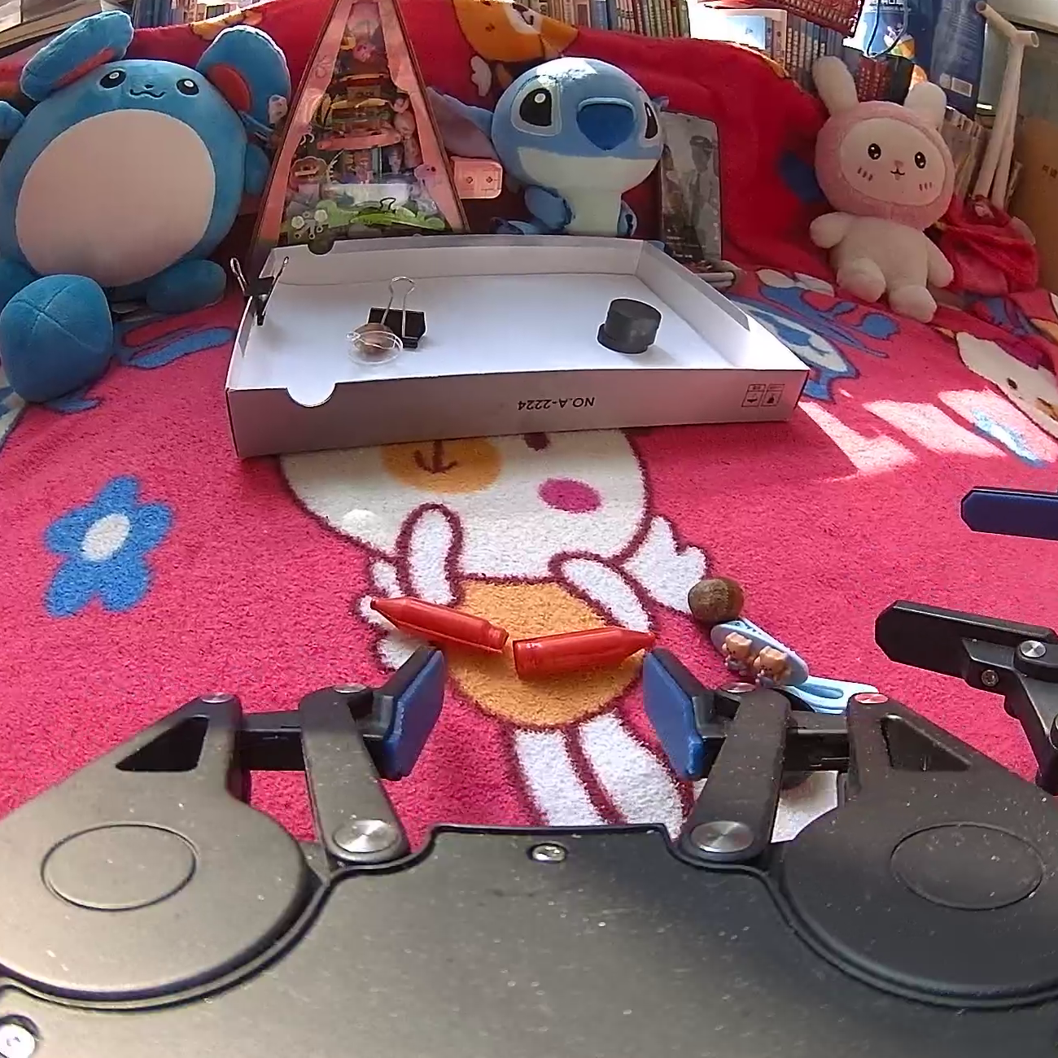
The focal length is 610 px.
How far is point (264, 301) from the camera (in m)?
0.316
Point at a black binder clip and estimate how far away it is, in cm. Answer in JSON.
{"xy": [398, 320], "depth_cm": 33.8}
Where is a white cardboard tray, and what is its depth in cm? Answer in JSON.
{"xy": [520, 404], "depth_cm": 27.2}
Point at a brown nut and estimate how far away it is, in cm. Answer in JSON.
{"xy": [715, 599], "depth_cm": 20.5}
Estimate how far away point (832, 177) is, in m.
0.537
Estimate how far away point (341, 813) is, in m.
0.063
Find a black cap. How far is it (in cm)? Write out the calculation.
Pixel: (627, 326)
Opposite edges: (605, 319), (656, 335)
Size in the image = sqrt((656 - 605)^2 + (335 - 319)^2) = 53 px
Actual size: about 3.3 cm
Depth = focal length * actual size / size in the image = 610 * 3.3 / 53 = 38.0 cm
